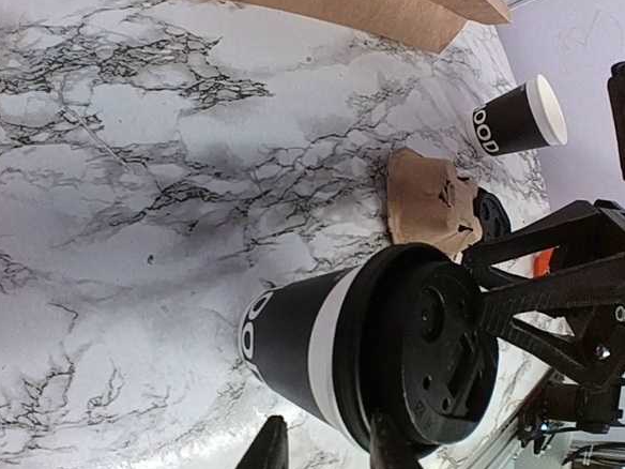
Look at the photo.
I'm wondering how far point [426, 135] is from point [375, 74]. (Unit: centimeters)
about 8.4 cm
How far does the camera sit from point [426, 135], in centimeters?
about 35.2 cm
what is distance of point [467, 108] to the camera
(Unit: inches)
about 16.5 in
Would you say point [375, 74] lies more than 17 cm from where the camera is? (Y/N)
Y
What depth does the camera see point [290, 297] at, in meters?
about 0.156 m
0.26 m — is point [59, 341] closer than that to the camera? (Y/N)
Y
